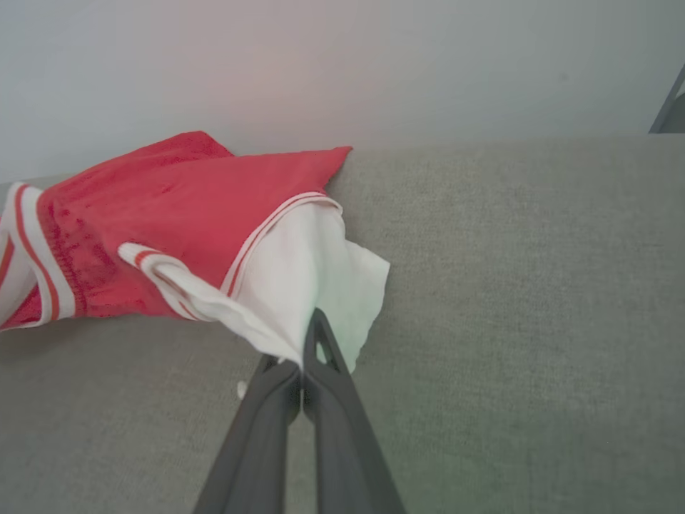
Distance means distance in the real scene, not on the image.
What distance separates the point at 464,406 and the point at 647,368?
0.083 metres

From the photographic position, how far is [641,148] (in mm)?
252

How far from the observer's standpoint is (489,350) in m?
0.184

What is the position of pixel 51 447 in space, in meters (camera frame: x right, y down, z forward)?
(-0.174, 0.115, 0.188)

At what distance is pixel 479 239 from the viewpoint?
22.4 centimetres

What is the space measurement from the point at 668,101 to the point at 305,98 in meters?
0.390

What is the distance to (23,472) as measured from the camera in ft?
0.603

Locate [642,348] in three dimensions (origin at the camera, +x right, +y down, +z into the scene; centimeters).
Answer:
(13.8, 4.2, 17.6)

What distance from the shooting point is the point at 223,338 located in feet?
0.680

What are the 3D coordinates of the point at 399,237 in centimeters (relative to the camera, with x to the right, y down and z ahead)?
(3.6, -1.2, 23.3)

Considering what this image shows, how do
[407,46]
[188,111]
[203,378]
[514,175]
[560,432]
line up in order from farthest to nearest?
[188,111] → [407,46] → [514,175] → [203,378] → [560,432]

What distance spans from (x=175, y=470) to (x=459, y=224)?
21.5cm

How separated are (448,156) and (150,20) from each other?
1.224 feet

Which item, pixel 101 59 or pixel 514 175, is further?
pixel 101 59

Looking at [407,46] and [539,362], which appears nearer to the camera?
[539,362]

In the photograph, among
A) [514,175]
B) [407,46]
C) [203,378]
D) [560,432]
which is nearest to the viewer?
[560,432]

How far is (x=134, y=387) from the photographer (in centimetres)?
19.9

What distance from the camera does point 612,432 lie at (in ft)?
0.519

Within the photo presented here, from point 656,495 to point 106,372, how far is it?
279 mm

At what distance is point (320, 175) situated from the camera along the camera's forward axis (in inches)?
10.56

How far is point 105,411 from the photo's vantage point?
19.4cm

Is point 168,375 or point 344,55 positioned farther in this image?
point 344,55

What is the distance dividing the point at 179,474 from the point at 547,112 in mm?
485
